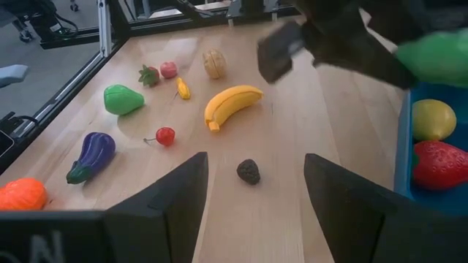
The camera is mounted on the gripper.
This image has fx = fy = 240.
(1) Would the yellow lemon-like fruit at (434, 119) be cut away before the middle if you cropped the photo bit by bit from its left side?
Solution: no
(2) In a list sorted by increasing x-coordinate, would an object exactly at the image centre come before or after the red strawberry at (441, 169)?
Solution: before
